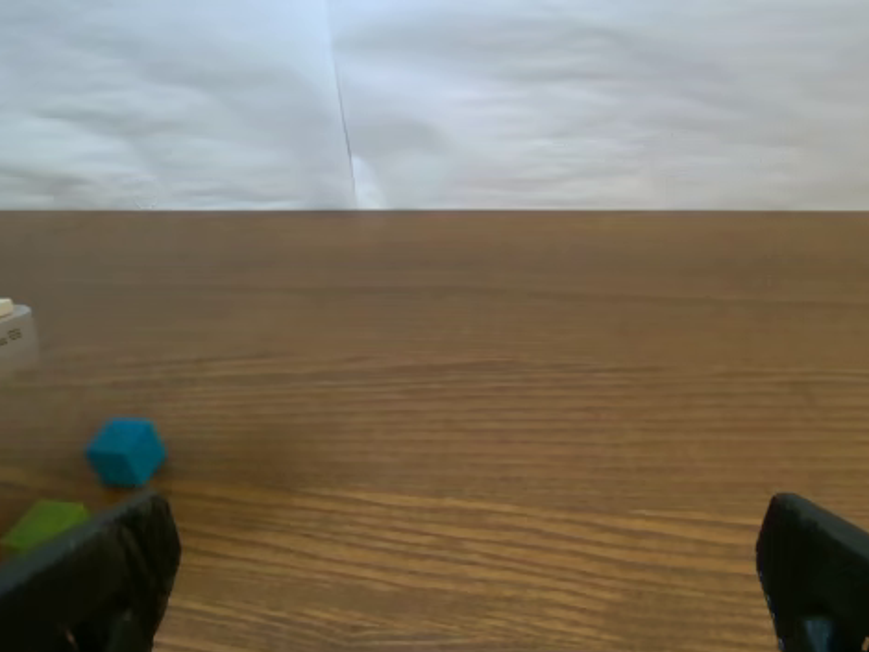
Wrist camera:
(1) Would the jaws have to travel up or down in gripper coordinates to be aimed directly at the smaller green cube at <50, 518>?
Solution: Down
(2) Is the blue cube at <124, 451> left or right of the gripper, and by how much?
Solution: Left: 19 cm
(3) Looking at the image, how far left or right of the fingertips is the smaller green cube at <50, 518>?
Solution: Left: 20 cm
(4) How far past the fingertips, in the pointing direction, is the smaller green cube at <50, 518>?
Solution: 14 cm
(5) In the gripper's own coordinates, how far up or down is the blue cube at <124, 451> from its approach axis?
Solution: Down: 14 cm
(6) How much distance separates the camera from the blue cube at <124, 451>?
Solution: 33 cm
